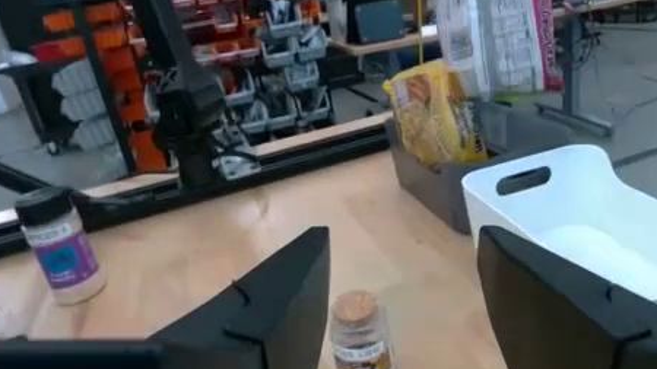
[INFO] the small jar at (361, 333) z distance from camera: 0.3 m
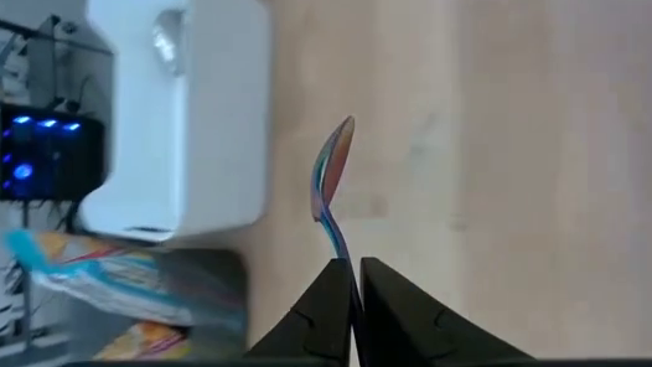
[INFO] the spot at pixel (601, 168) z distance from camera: 0.2 m
